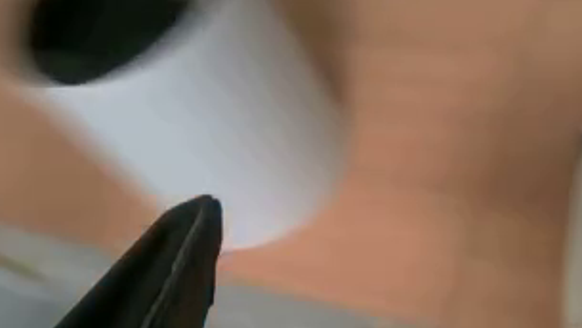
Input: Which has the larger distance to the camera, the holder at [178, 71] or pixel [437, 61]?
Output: Farther: pixel [437, 61]
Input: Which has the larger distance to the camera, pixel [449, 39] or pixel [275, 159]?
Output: Farther: pixel [449, 39]
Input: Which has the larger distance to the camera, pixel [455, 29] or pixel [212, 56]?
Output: Farther: pixel [455, 29]
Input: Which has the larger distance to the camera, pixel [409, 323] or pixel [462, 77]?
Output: Farther: pixel [462, 77]
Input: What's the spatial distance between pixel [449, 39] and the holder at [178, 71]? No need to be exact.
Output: About 29 cm, straight-line.
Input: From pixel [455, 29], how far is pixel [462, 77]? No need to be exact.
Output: Somewhere around 6 cm.
